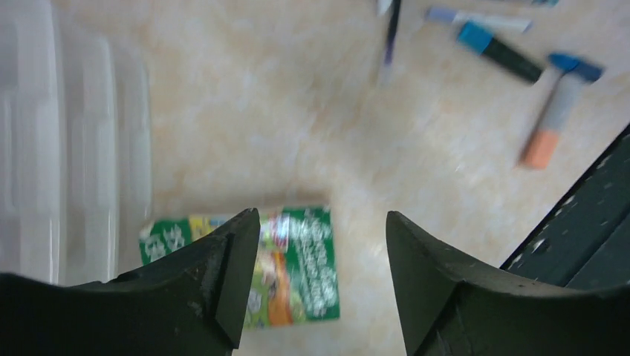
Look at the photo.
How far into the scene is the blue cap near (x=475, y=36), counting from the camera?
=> Roughly 37 centimetres
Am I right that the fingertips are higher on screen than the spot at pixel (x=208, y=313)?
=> Yes
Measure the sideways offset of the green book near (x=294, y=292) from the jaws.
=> Left 3 centimetres
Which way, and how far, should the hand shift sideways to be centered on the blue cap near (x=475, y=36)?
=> Right 18 centimetres
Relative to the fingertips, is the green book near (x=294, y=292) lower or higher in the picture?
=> Lower
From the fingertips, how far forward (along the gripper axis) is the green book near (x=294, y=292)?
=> Roughly 5 centimetres
